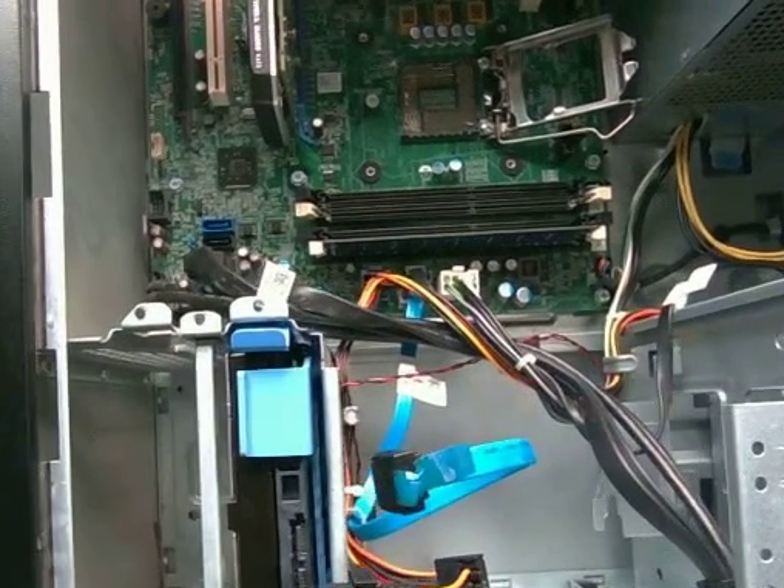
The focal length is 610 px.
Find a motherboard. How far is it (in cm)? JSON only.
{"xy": [326, 142], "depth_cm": 32.9}
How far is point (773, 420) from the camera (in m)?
0.173
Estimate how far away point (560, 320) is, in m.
0.326
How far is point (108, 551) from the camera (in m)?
0.256
